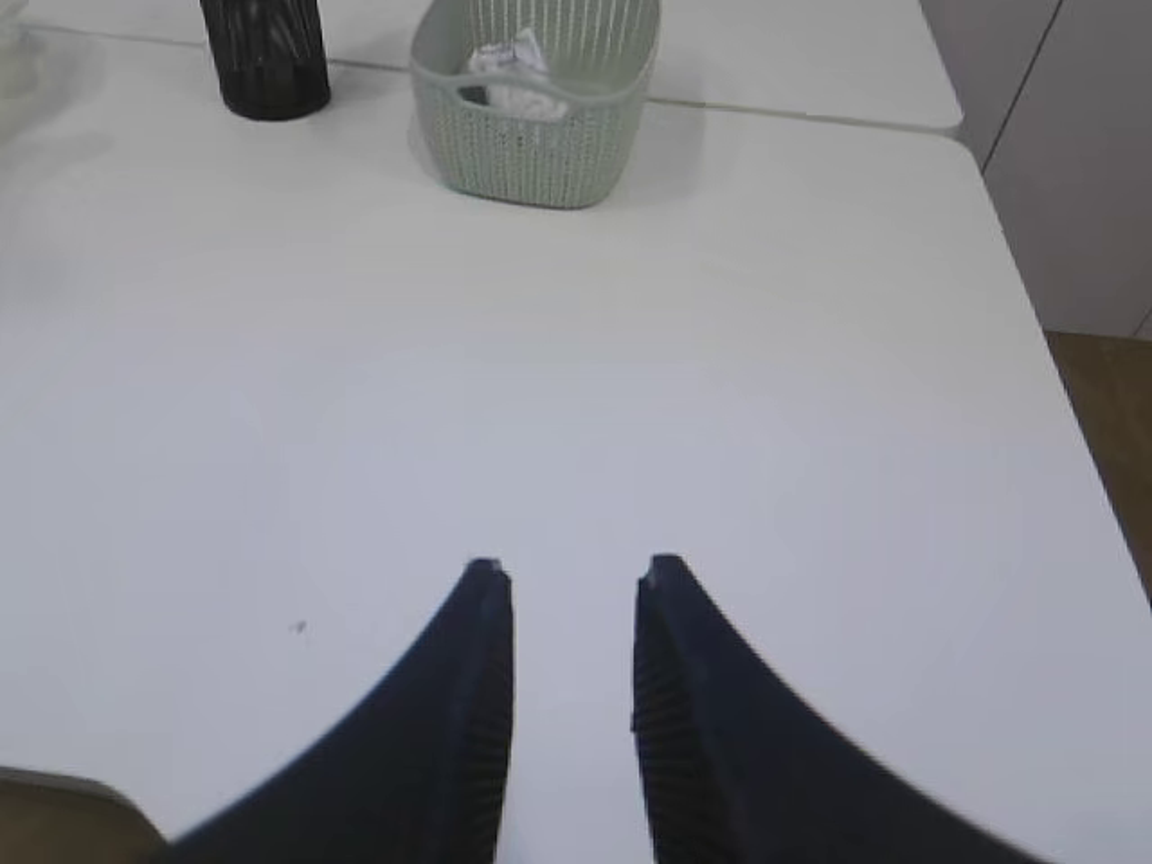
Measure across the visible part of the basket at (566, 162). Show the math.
Real size ≈ 14.5 cm
Edges: (416, 104), (641, 104)
Size in pixels = 641 - 416 = 225 px
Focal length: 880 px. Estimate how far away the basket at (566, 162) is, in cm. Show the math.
Distance from the camera = focal length * real size / size in pixels = 880 * 14.5 / 225 = 56.7 cm
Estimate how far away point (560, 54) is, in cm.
71.9
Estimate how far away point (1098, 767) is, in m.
0.365
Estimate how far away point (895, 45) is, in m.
0.821
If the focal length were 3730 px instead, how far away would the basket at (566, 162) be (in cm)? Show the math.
Distance from the camera = focal length * real size / size in pixels = 3730 * 14.5 / 225 = 240.4 cm
